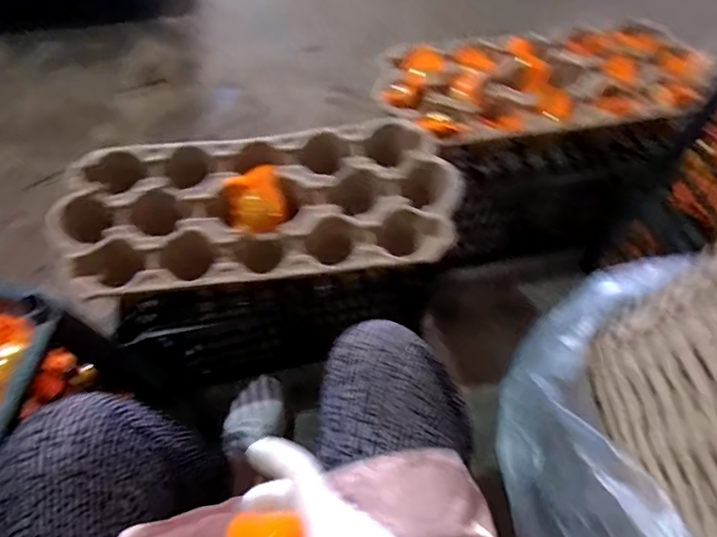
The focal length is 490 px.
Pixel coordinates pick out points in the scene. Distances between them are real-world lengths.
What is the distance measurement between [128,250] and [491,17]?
222.6 centimetres

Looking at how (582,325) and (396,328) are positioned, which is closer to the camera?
(396,328)

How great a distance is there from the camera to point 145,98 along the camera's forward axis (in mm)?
1265

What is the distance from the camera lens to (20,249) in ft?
3.40

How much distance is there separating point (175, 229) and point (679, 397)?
59.4 centimetres

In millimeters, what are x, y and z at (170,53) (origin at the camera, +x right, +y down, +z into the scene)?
(-508, -581, 1338)

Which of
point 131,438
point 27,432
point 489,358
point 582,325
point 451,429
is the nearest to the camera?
point 27,432

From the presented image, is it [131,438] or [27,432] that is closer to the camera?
[27,432]

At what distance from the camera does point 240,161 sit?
26.77 inches

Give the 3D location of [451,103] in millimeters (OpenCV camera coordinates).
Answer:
(143, -254, 758)

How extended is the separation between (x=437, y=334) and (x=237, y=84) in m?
0.92

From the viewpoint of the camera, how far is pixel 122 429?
40.5cm

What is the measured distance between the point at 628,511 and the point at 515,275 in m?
0.54

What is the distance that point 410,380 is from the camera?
16.74 inches

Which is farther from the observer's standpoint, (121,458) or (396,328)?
(396,328)

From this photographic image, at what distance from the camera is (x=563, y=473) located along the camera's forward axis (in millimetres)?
578

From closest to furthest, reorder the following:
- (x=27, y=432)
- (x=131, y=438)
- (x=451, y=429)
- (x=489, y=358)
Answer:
(x=27, y=432)
(x=131, y=438)
(x=451, y=429)
(x=489, y=358)

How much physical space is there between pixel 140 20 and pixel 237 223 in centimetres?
114.7

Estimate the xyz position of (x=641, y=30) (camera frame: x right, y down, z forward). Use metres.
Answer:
(0.468, -0.393, 0.817)

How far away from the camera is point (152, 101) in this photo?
1261 millimetres

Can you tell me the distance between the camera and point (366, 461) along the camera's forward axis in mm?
391

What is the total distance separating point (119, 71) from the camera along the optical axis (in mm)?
1332

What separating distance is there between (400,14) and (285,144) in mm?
1917
